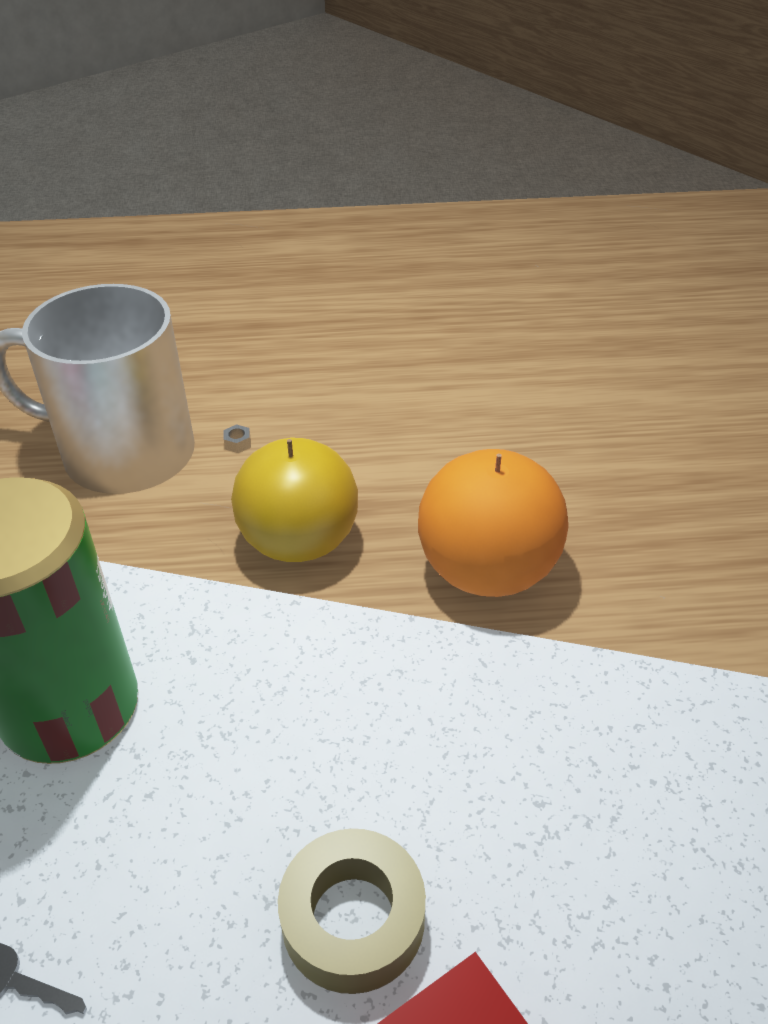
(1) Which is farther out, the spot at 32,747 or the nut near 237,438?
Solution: the nut near 237,438
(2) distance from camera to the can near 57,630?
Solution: 38 cm
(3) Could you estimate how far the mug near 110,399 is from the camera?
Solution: 52 cm
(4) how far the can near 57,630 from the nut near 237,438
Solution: 25 cm
